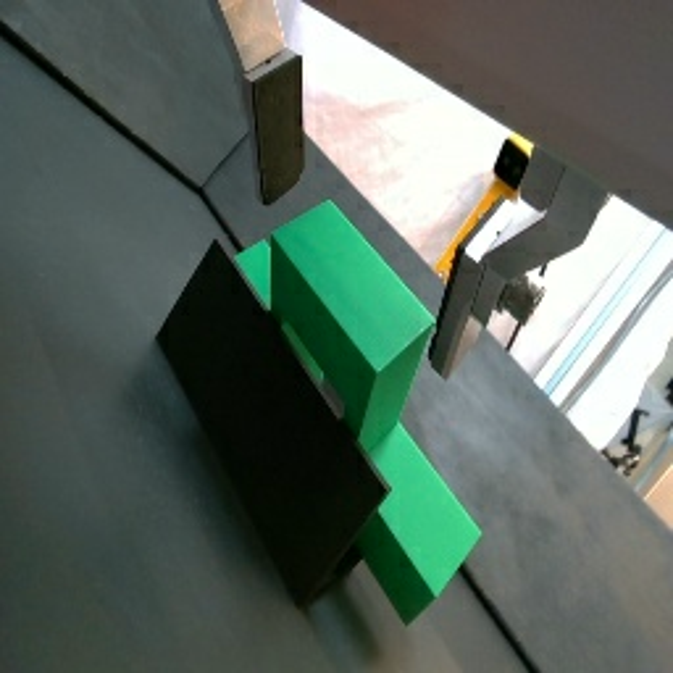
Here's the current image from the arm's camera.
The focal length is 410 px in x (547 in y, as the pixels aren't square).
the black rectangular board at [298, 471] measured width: 0.050 m
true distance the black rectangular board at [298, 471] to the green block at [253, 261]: 0.102 m
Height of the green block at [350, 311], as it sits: 0.091 m
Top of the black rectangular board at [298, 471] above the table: 0.046 m
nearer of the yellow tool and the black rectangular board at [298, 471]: the black rectangular board
